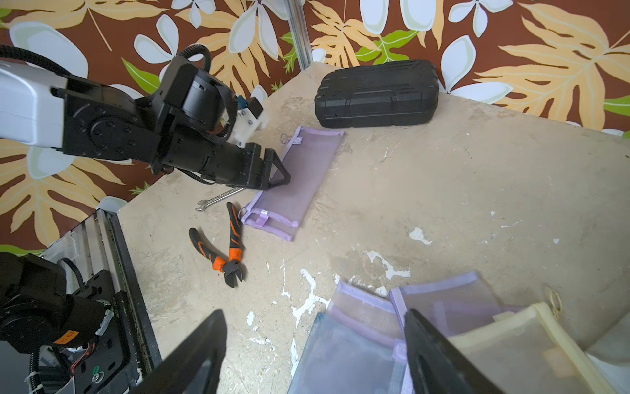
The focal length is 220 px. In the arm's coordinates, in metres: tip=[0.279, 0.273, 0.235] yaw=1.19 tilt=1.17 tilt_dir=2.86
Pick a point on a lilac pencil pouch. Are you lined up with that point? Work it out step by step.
Lilac pencil pouch: pixel (279, 206)
Going straight down, the gripper lands at: (355, 366)
Gap right in the image ≈ -0.121 m
Gap up in the image ≈ 0.234 m
Image right, in the arm's axes = (cos(yaw), sin(yaw)) = (cos(1.19), sin(1.19)) = (0.372, 0.928)
Image up, in the arm's axes = (-sin(yaw), cos(yaw)) = (-0.928, 0.372)
Move = gap right × image right + gap up × image up = -0.121 × (0.372, 0.928) + 0.234 × (-0.928, 0.372) = (-0.262, -0.025) m
Goal = tip + move = (0.279, 0.273) + (-0.262, -0.025) = (0.017, 0.248) m
Length of the move = √((-0.262)² + (-0.025)²) = 0.263 m
Lined up (within 0.02 m)? 0.263 ≥ 0.02, so no
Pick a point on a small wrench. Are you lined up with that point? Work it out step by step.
Small wrench: pixel (204, 203)
Going straight down, the gripper lands at: (355, 366)
Gap right in the image ≈ -0.294 m
Gap up in the image ≈ 0.269 m
Image right, in the arm's axes = (cos(yaw), sin(yaw)) = (cos(1.19), sin(1.19)) = (0.372, 0.928)
Image up, in the arm's axes = (-sin(yaw), cos(yaw)) = (-0.928, 0.372)
Move = gap right × image right + gap up × image up = -0.294 × (0.372, 0.928) + 0.269 × (-0.928, 0.372) = (-0.359, -0.173) m
Goal = tip + move = (0.279, 0.273) + (-0.359, -0.173) = (-0.080, 0.100) m
Length of the move = √((-0.359)² + (-0.173)²) = 0.399 m
Lined up (within 0.02 m)? 0.399 ≥ 0.02, so no
